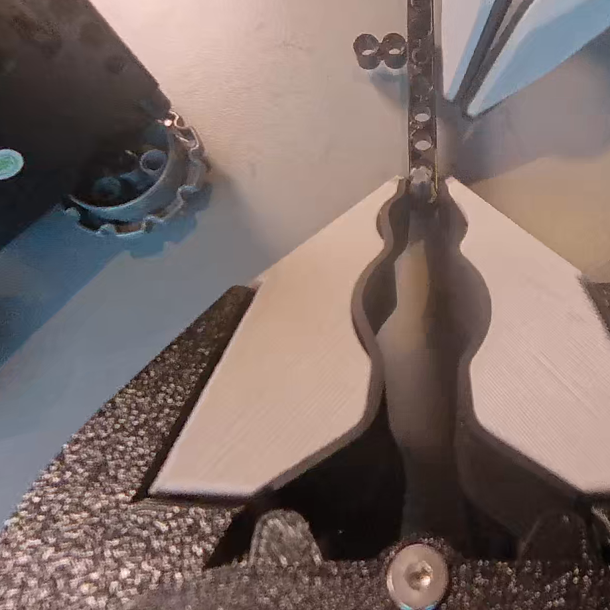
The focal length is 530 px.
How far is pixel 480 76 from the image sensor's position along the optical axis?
108 mm

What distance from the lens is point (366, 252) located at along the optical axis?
0.105 m

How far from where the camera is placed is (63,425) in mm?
169

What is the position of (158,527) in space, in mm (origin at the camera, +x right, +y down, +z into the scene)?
(-15, 24, 69)

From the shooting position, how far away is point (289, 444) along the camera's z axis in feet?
0.243

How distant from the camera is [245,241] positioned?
0.163 metres

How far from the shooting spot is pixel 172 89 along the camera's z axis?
0.176 metres

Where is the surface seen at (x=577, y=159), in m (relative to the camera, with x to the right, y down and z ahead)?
(0.079, -0.042, 0.138)

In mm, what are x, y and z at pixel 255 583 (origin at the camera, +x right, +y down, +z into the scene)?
(-4, 26, 58)

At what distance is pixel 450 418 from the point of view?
0.140 meters

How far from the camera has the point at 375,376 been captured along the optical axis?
80 millimetres

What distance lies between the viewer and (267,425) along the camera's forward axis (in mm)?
77
